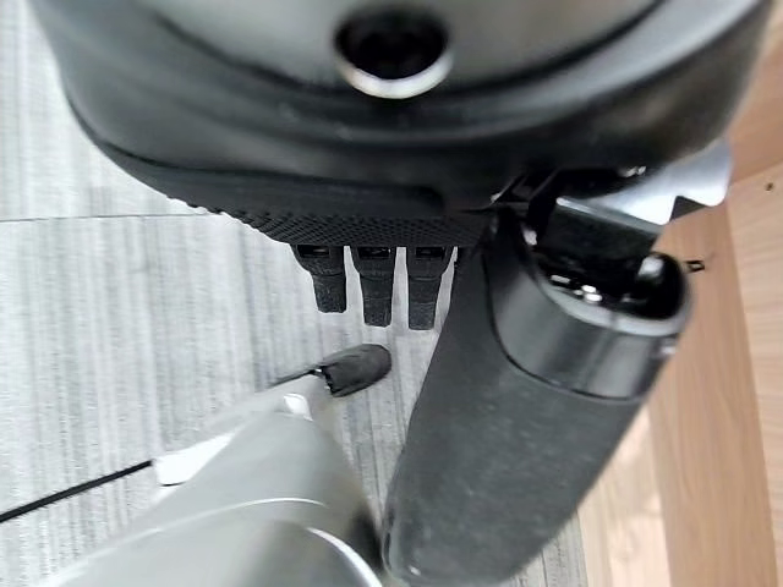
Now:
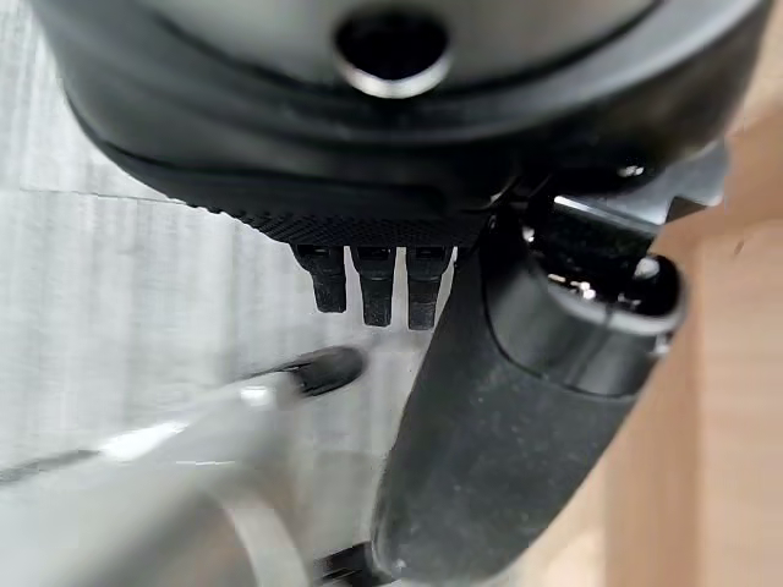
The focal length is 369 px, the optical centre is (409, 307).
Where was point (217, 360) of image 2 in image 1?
[241, 368]
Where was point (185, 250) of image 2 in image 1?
[196, 262]
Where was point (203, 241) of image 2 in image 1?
[212, 251]
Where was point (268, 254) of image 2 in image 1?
[278, 260]
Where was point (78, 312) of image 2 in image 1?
[102, 336]
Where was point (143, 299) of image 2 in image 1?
[162, 316]
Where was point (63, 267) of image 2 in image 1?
[80, 293]
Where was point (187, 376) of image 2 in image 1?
[215, 387]
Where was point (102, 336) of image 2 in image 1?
[127, 357]
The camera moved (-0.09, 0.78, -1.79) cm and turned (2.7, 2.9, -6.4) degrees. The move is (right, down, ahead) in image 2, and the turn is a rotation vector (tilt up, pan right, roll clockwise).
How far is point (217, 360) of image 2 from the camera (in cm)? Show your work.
In image 1: (241, 368)
Lens distortion: small
Without the rotation = (241, 368) rotated by (-2.7, -2.9, 6.4) degrees = (209, 367)
Disparity in x = 209 - 217 = -8 px, too small to triangulate
Depth ≈ 55.9 cm
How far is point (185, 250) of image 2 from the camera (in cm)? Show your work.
In image 1: (196, 262)
Lens distortion: small
Without the rotation = (196, 262) rotated by (-2.7, -2.9, 6.4) degrees = (177, 253)
Disparity in x = 177 - 185 = -8 px, too small to triangulate
Depth ≈ 55.8 cm
